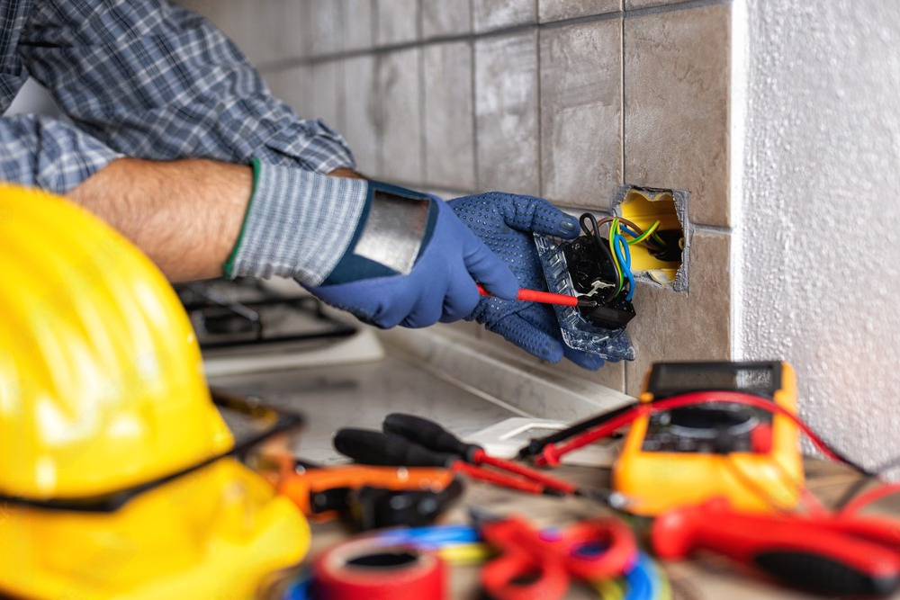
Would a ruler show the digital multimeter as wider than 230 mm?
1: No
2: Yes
1: No
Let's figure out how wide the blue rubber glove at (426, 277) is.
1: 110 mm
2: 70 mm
1: 110 mm
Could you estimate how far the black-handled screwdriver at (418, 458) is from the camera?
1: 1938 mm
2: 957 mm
2: 957 mm
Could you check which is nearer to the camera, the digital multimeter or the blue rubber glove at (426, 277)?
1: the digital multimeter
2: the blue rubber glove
1: the digital multimeter
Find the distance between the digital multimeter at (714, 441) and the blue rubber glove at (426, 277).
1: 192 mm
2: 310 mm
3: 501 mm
2: 310 mm
